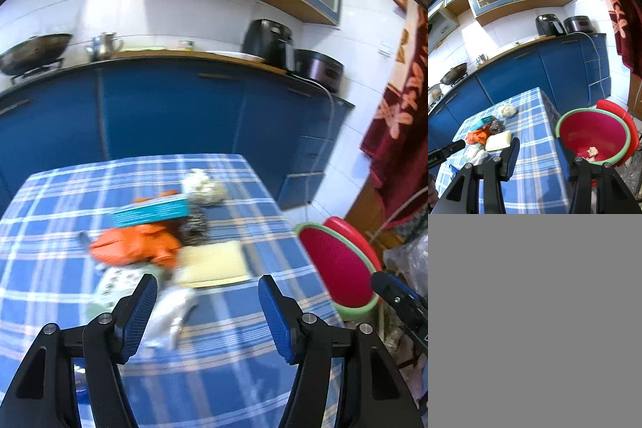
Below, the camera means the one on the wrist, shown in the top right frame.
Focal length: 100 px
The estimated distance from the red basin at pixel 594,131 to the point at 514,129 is 33.1 cm.
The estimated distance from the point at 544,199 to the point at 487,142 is 22.6 cm.
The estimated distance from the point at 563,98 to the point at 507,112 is 63.9 cm.
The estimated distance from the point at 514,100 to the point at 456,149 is 38.3 cm.
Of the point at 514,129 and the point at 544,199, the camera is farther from the point at 514,129.
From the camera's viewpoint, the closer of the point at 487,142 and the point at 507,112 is the point at 487,142.
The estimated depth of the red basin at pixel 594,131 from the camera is 37.7 cm.
